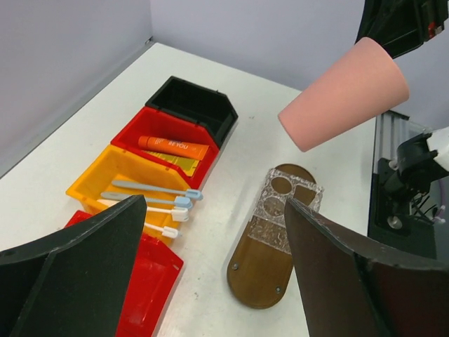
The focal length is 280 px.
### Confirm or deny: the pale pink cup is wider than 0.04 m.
Yes.

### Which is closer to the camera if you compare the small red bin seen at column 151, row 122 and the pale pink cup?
The pale pink cup.

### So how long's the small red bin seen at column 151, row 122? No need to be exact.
0.19 m.

